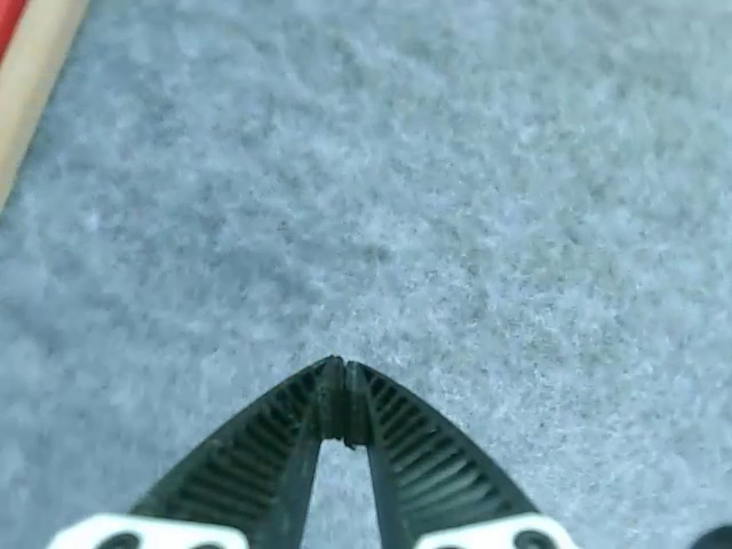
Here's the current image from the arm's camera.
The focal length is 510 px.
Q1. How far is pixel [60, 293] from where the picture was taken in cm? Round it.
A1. around 15 cm

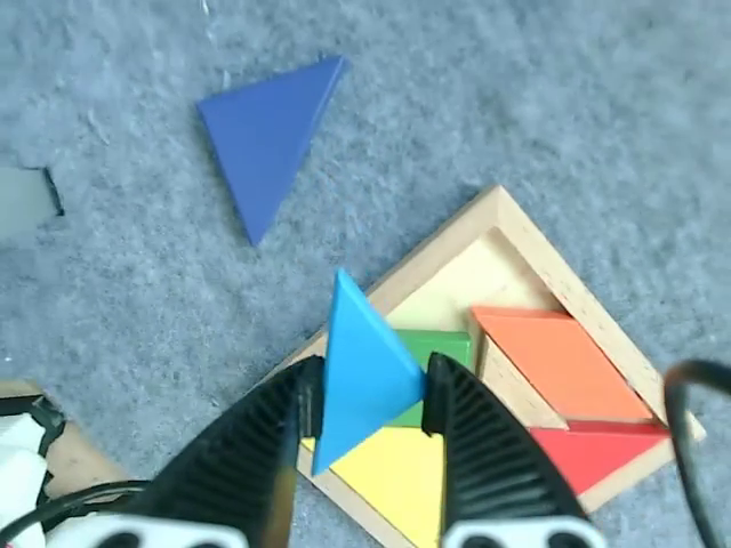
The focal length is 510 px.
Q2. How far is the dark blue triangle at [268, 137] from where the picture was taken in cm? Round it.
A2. around 15 cm

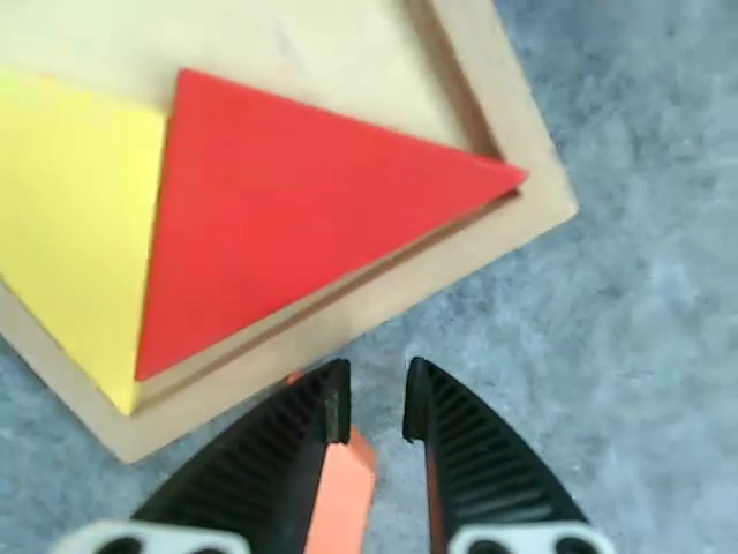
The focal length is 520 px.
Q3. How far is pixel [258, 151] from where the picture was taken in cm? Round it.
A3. around 10 cm

